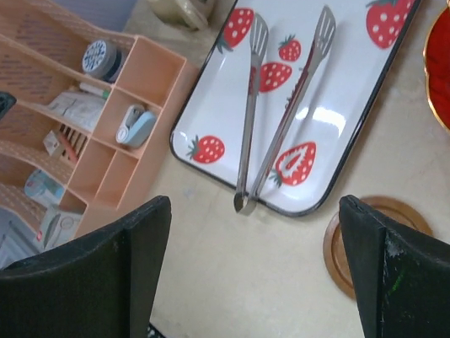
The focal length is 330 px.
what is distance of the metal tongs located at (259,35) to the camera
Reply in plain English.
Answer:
The metal tongs located at (259,35) sits 48.3 cm from the camera.
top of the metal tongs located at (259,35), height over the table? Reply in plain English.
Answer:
Measured up from the table, the highest point of the metal tongs located at (259,35) is at 2.7 cm.
